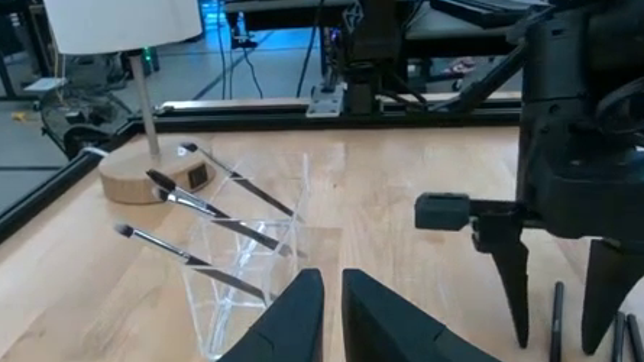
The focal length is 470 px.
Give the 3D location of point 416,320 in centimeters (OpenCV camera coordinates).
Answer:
(1.5, 2.3, 7.7)

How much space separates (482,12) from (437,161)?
0.60 metres

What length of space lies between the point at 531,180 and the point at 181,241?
0.31 meters

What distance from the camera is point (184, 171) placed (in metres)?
0.52

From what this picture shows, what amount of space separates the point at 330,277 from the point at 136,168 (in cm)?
28.1

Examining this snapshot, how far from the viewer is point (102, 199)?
1.752 ft

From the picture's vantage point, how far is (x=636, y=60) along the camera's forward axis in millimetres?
244

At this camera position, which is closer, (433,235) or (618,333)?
(618,333)

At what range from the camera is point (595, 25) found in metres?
0.26

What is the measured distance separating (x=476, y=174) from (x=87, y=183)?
18.82 inches

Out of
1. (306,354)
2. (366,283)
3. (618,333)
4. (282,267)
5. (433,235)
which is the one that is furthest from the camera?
(433,235)

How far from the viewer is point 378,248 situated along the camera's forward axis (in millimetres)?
424

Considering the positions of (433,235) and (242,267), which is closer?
(242,267)

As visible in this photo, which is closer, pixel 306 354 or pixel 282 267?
pixel 306 354

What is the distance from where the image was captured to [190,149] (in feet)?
1.88

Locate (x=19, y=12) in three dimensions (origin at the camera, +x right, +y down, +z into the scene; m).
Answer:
(-2.414, -1.348, 3.586)

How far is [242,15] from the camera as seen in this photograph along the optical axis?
1.12m

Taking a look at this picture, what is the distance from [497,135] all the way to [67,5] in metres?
0.54

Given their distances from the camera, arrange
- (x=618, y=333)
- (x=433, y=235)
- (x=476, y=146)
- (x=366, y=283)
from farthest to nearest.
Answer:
(x=476, y=146)
(x=433, y=235)
(x=618, y=333)
(x=366, y=283)

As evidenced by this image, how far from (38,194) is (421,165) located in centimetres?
45.8

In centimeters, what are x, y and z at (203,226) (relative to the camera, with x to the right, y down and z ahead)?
(-11.9, 4.6, 45.8)

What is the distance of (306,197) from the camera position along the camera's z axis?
0.52 m

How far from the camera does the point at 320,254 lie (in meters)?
0.42
